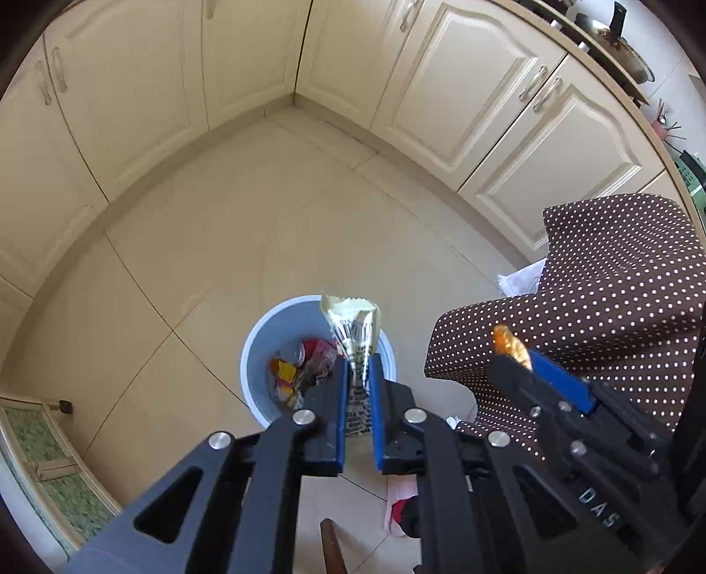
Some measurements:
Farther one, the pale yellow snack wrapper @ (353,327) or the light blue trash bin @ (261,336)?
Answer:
the light blue trash bin
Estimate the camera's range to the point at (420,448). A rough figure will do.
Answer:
around 7 cm
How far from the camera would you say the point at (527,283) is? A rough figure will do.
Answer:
around 44 cm
